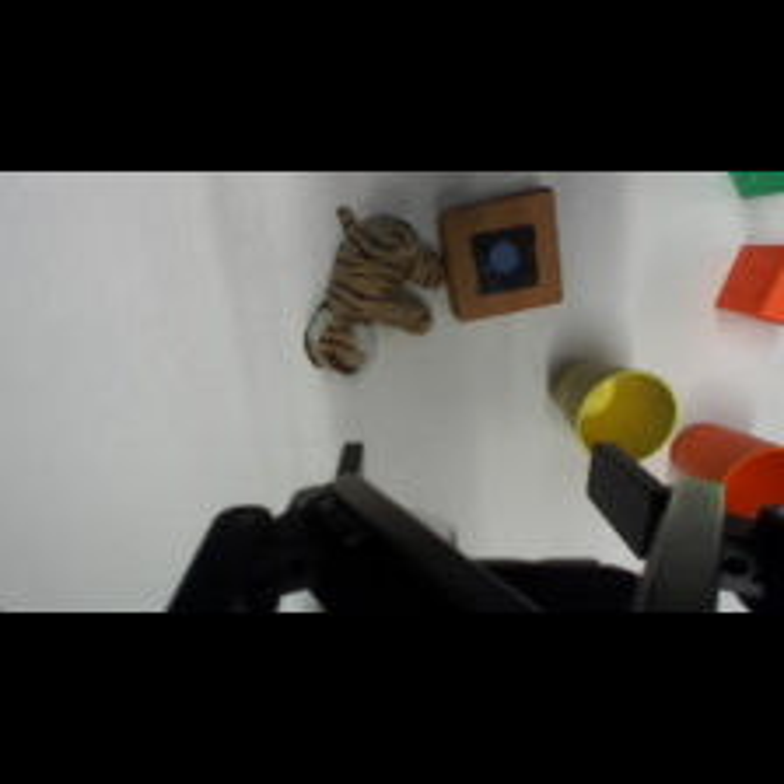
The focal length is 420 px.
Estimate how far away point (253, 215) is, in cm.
36.5
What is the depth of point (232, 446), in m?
0.42
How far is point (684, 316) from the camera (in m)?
0.39
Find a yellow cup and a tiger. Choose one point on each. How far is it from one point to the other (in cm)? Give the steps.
Yellow cup: pixel (621, 407), depth ≈ 39.1 cm
Tiger: pixel (372, 292), depth ≈ 32.8 cm
Difference across the image ≈ 24.4 cm
Depth difference = 39.1 - 32.8 = 6.3 cm
Distance = √(difference across the image² + depth difference²) = √(24.4² + 6.3²) = 25.2 cm
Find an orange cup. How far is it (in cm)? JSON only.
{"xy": [726, 463], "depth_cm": 35.8}
